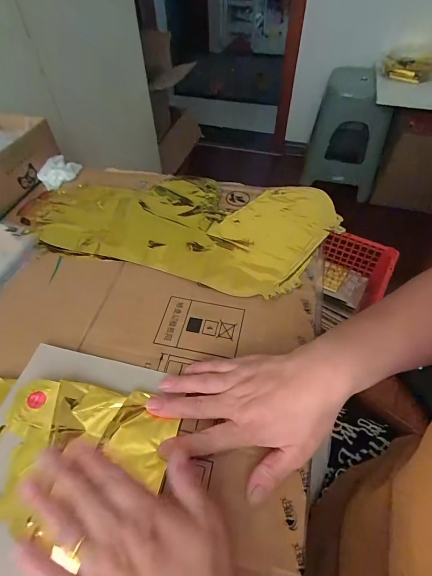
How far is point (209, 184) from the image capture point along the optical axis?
51.6 centimetres

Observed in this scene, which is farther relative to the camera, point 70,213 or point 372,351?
point 70,213

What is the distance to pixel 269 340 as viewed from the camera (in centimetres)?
34.6

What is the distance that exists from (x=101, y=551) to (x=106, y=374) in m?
0.15

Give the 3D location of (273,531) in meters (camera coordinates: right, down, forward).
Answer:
(0.044, 0.189, 0.243)

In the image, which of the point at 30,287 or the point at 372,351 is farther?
the point at 30,287

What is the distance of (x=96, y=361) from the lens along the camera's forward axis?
329mm

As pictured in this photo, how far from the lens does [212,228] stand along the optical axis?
44.6cm

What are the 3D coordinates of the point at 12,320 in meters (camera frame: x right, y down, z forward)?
(-0.229, 0.037, 0.360)

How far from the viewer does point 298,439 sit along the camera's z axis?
0.823 feet

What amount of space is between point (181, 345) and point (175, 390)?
5.2 centimetres

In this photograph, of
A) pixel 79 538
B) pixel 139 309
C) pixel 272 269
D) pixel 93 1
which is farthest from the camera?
pixel 93 1

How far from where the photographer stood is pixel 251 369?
0.932 feet

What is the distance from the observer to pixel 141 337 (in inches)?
13.76

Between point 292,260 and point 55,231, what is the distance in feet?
1.09

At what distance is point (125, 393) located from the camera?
30.8 centimetres

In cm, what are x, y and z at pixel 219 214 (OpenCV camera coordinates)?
(0.5, -11.0, 47.7)

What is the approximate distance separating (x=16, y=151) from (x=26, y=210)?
9.1 centimetres

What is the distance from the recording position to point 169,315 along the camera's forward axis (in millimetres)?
368

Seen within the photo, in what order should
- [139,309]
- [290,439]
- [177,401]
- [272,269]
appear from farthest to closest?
[272,269] > [139,309] > [177,401] > [290,439]

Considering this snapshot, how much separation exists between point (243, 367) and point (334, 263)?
2.214 feet

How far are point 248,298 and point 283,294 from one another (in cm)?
4.2

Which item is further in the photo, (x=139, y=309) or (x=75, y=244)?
(x=75, y=244)
